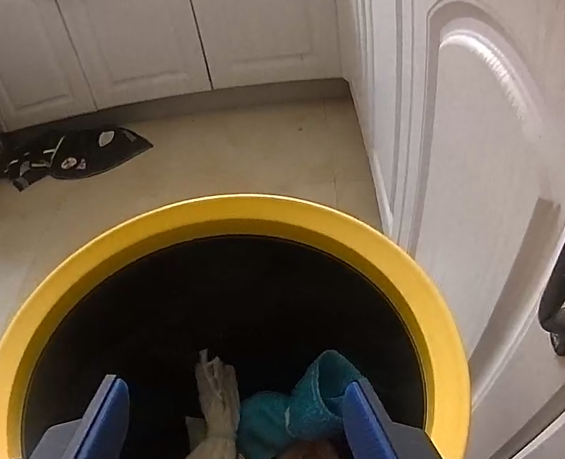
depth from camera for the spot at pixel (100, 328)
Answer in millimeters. 291 mm
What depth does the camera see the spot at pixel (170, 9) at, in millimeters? 1170 mm
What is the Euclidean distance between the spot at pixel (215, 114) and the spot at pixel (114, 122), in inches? 14.2 in
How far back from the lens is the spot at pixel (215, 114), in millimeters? 1449 mm
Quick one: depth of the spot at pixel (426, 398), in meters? 0.203 m
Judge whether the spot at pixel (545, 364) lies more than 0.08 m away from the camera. yes
